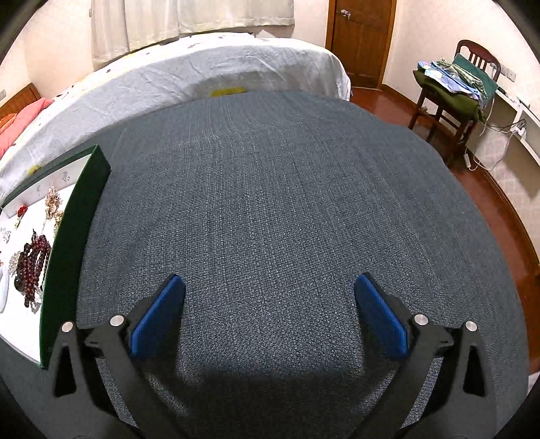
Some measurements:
Q: How much extra depth does the point at (220, 136) have over the point at (269, 236)?
A) 5.0 centimeters
B) 3.2 centimeters
C) 2.0 centimeters
D) 7.8 centimeters
A: D)
Q: Which is nearer to us in this shot, the point at (205, 118) or the point at (253, 377)?
A) the point at (205, 118)
B) the point at (253, 377)
A: B)
Q: Give me the depth of the point at (327, 390).
A) 7.6 centimeters
B) 4.6 centimeters
C) 2.8 centimeters
A: A)
